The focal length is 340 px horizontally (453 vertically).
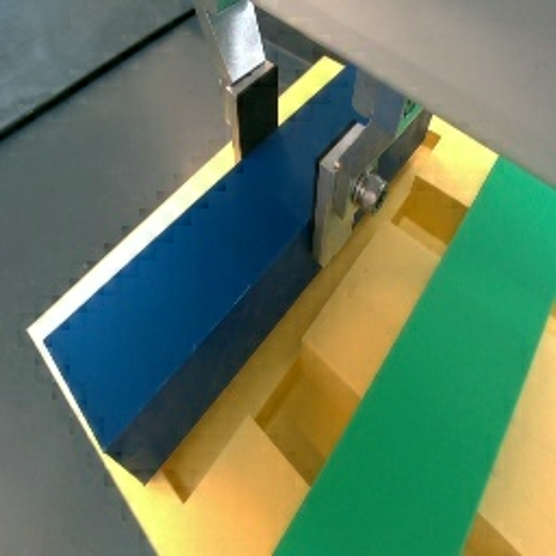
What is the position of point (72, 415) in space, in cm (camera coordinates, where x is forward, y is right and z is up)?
(19.3, -11.4, -6.0)

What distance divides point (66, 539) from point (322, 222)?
0.169m

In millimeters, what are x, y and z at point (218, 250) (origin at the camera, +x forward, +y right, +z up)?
(133, -21, 8)

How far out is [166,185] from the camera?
0.275m

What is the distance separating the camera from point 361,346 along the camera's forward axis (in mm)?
145

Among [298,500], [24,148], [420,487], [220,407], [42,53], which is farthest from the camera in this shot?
[42,53]

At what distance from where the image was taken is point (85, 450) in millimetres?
184

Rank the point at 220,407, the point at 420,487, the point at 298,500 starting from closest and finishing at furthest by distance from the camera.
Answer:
the point at 420,487, the point at 298,500, the point at 220,407

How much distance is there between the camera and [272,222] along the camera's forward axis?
0.139 metres

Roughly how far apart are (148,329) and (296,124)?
0.330 feet

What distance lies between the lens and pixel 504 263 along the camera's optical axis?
0.419 ft

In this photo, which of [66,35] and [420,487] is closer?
[420,487]

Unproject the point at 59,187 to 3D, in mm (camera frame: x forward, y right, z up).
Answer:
(281, -177, 56)

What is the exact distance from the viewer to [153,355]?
4.49 inches

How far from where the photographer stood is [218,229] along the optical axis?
0.453ft

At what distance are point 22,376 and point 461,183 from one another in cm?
27.2

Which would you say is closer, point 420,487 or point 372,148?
point 420,487

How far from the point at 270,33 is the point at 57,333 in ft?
1.142

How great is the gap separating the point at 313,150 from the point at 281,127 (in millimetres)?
20

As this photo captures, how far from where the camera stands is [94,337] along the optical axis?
117mm

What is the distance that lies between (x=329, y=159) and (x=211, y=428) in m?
0.091

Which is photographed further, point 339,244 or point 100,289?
point 339,244

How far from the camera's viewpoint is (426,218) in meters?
0.199
